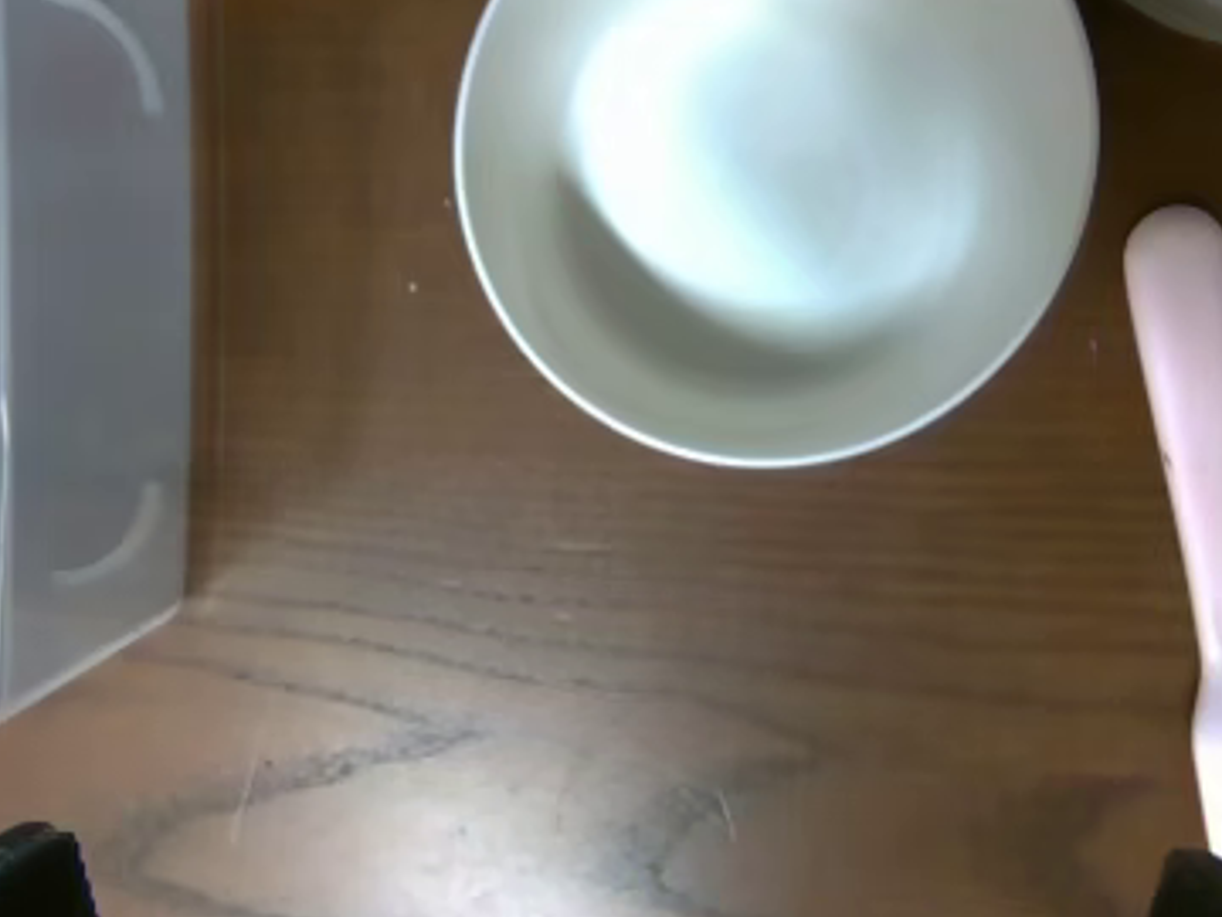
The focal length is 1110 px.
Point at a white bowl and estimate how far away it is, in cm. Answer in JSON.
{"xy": [772, 144], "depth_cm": 24.7}
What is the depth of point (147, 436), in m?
0.27
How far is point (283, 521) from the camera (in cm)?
27.4
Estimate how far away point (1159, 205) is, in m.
0.24
